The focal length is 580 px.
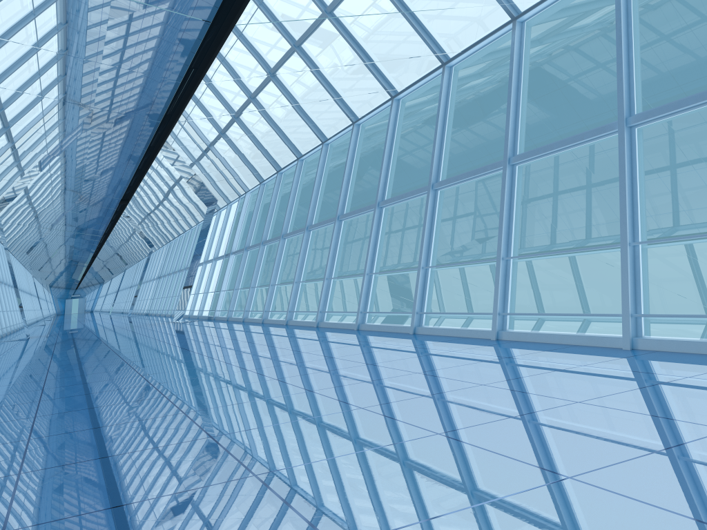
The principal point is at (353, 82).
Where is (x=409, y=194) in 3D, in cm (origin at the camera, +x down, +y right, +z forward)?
(200, 101, 1049)

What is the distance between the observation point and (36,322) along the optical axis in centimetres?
3473

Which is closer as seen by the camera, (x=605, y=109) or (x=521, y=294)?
(x=521, y=294)

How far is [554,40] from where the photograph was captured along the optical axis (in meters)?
54.2

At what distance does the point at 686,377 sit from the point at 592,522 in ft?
8.58

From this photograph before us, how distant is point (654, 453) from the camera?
2.52 meters

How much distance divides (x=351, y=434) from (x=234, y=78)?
18.3ft

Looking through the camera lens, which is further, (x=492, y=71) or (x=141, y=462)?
(x=492, y=71)

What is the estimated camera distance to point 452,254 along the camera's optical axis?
39560 millimetres

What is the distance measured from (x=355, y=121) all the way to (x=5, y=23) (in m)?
8.46

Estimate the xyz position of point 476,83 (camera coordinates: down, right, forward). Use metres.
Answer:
(0.08, 10.38, 49.23)

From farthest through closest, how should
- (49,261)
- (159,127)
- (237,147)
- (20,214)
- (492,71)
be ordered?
(492,71), (49,261), (20,214), (237,147), (159,127)

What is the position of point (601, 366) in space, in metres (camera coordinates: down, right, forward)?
(2.28, 2.00, 4.71)

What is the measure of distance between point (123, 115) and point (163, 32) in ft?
11.4

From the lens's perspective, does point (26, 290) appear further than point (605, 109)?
No

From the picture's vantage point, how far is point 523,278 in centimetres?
4328

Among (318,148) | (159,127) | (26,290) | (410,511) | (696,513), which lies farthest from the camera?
(26,290)

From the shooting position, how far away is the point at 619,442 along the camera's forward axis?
8.88 feet

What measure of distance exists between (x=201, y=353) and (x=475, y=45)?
6512mm

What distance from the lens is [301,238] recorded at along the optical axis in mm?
32705

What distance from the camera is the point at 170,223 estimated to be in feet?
88.1

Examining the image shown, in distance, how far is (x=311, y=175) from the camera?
36542mm

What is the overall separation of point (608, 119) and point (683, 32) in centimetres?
1230
